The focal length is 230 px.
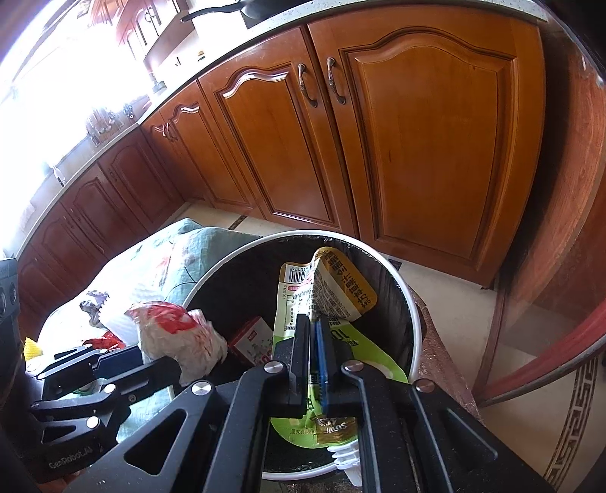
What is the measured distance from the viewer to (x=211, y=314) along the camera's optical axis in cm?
21.3

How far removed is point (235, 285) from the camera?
0.230m

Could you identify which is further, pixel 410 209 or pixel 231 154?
pixel 231 154

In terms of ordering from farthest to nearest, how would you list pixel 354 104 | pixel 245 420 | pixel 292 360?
pixel 354 104 → pixel 292 360 → pixel 245 420

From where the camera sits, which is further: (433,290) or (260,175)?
(260,175)

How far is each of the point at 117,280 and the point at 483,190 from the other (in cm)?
76.6

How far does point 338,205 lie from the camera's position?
0.692 m

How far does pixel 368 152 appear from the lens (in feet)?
1.634

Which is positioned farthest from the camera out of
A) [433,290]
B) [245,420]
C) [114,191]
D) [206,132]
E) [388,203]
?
[114,191]

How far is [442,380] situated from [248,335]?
1.153ft

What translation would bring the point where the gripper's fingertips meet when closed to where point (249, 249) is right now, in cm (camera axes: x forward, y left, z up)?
(9.7, 5.8, 4.7)

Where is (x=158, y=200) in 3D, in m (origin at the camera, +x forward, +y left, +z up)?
(1.324, 1.017, 0.406)

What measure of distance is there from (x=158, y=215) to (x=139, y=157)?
43.5cm

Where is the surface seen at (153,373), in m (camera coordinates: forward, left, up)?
(0.095, 0.084, -0.061)

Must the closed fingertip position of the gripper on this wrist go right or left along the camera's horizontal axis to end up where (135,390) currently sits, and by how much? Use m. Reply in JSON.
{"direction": "left", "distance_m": 0.086}

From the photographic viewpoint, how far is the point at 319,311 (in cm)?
12.2

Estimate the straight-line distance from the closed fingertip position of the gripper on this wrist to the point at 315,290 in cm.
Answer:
2.0

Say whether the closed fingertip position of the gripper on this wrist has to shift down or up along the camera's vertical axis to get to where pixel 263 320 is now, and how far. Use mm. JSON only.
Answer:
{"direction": "down", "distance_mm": 30}

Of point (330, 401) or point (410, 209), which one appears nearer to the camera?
point (330, 401)

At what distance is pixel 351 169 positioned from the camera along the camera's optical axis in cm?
56.3

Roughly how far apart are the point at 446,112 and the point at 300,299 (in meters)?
0.438

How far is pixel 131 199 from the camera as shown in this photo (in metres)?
1.166

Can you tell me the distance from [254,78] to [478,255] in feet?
2.495

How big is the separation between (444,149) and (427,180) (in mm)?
95

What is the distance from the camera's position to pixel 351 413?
6.3 centimetres

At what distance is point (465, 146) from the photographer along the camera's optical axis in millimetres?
342

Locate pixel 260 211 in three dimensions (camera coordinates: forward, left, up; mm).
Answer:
(986, 206, 210)
